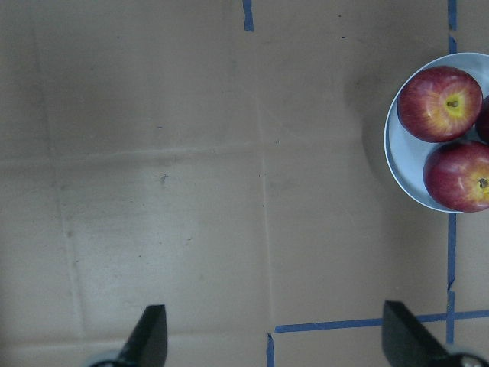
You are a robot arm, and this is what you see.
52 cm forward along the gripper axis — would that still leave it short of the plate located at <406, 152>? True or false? False.
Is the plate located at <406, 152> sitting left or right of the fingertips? Right for the plate located at <406, 152>.
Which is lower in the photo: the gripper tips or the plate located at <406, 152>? In the photo, the gripper tips appear lower than the plate located at <406, 152>.
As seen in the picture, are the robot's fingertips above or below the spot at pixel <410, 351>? In the picture, the robot's fingertips are above the spot at pixel <410, 351>.
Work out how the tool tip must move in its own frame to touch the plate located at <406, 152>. Move the gripper 17.8 cm right, 6.5 cm up and 27.1 cm forward.
